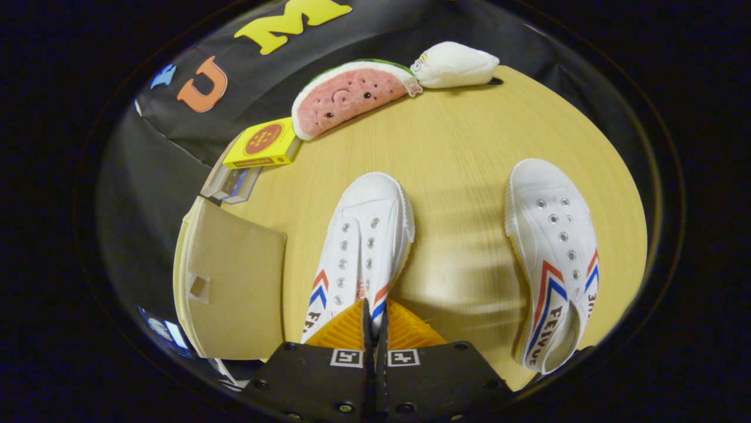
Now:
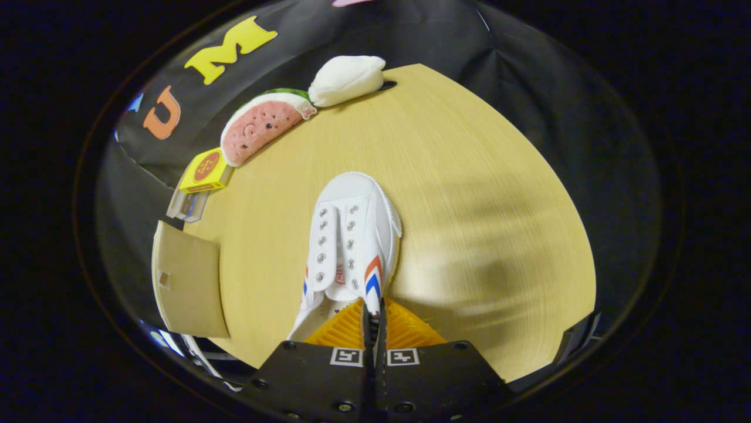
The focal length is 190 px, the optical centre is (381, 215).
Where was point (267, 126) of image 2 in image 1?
[366, 95]
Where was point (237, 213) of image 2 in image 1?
[321, 195]
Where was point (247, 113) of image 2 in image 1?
[338, 77]
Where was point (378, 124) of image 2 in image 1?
[513, 118]
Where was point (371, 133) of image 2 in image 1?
[512, 126]
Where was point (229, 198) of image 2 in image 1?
[298, 177]
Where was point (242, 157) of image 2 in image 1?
[321, 128]
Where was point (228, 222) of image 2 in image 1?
[302, 206]
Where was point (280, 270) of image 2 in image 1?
[439, 276]
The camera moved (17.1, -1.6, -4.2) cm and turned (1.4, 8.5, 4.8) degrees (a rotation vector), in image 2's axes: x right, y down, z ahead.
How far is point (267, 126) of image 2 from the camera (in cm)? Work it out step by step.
Same point in image 1: (366, 95)
Lens distortion: too large to triangulate
Estimated depth ≈ 33.6 cm
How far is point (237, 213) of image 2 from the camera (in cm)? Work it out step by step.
Same point in image 1: (321, 195)
Lens distortion: too large to triangulate
Estimated depth ≈ 32.9 cm
